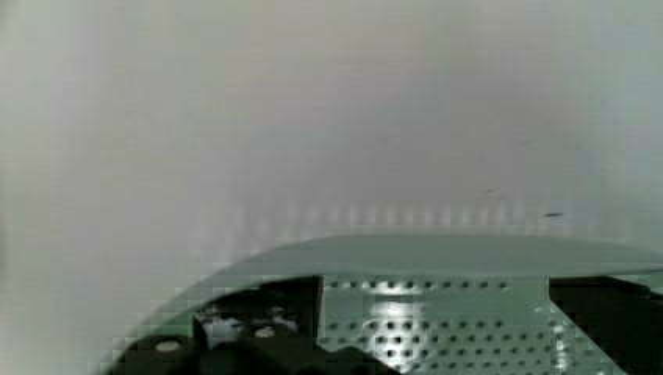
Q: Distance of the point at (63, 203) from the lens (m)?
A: It's about 0.196 metres away.
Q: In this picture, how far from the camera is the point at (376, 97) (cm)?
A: Roughly 19.3 centimetres from the viewpoint.
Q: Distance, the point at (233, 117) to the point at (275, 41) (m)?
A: It's about 0.034 metres.
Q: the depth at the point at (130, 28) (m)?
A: About 0.187 metres from the camera.
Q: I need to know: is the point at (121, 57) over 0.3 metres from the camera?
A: Nope
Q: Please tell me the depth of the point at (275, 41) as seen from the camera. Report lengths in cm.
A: Roughly 18.9 centimetres.
